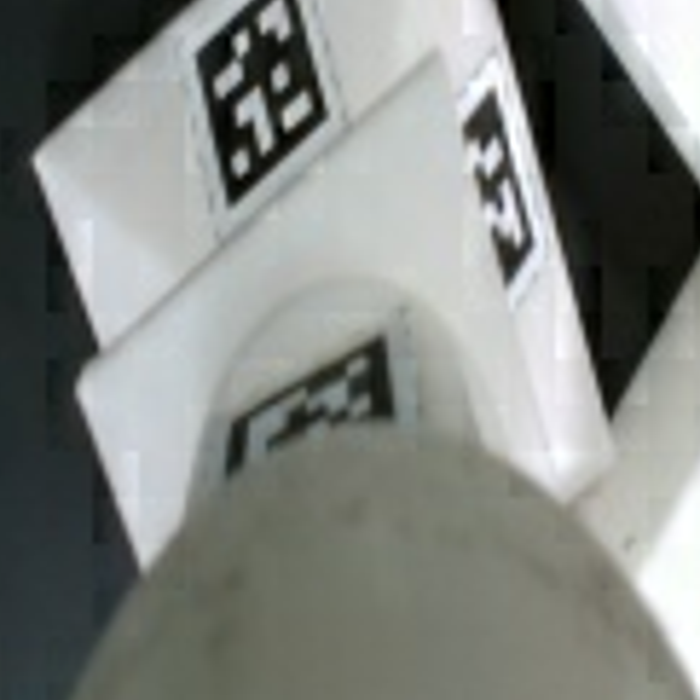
(1) Distance, the surface at column 251, row 286 to the surface at column 321, row 228? No need to be exact. Say it as you would aloud.
Solution: Ten millimetres
(2) How far would I have to move to get from the surface at column 627, row 303 to the surface at column 170, row 130 in a straight line? No need to be exact. Say it as you would aloud.
Solution: Ninety-six millimetres
(3) Is the surface at column 552, row 407 at less than 100 millimetres from the camera? True or false?
Solution: False
